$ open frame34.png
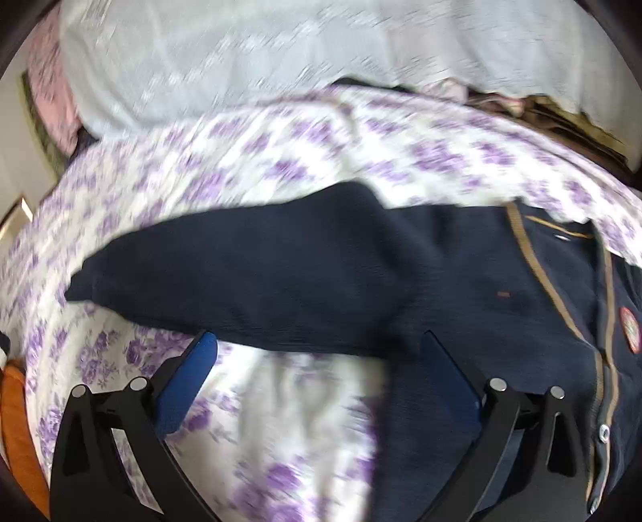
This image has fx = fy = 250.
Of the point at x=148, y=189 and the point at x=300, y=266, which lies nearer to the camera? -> the point at x=300, y=266
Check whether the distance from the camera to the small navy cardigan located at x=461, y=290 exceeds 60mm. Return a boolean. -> true
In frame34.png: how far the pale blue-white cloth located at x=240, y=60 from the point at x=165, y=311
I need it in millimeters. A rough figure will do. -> 536mm
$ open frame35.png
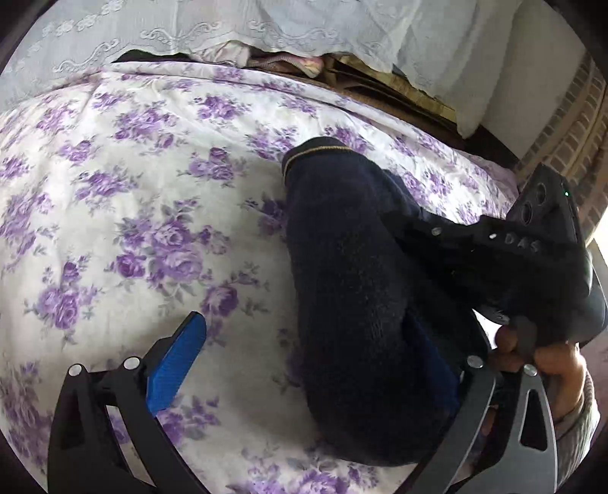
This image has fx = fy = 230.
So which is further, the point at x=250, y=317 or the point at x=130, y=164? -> the point at x=130, y=164
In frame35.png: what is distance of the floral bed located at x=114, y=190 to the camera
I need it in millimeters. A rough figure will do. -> 136mm
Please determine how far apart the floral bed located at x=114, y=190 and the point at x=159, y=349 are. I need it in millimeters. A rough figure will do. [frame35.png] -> 139mm
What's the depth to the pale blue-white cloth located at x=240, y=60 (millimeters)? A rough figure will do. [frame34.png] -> 379mm
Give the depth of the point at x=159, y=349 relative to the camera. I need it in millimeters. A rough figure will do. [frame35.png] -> 76mm
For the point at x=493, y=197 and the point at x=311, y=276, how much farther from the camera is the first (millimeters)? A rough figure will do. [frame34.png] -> 53mm
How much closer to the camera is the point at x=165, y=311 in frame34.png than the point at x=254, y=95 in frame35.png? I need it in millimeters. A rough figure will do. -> 103mm
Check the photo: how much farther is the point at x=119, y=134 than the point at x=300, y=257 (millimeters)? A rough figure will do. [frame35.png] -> 36mm
